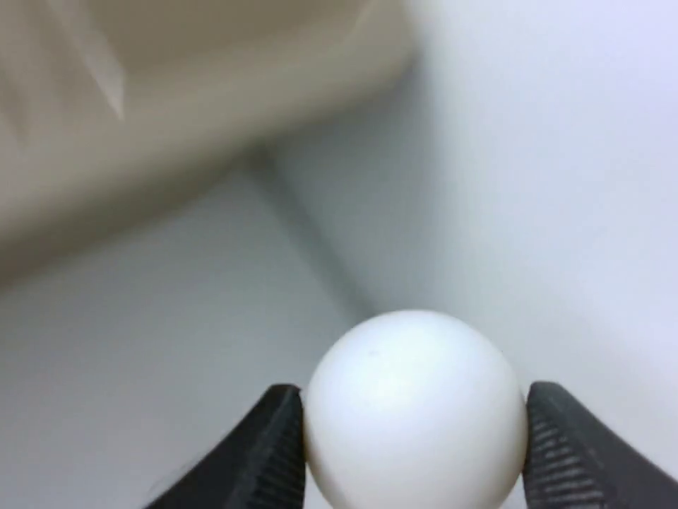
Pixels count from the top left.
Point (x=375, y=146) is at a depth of 19.4 cm.
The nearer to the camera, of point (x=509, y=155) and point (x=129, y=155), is point (x=129, y=155).
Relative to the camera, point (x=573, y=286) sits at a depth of 16.3 cm.
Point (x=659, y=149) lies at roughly 13.3 cm from the camera.
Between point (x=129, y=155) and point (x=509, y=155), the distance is 9.2 cm.
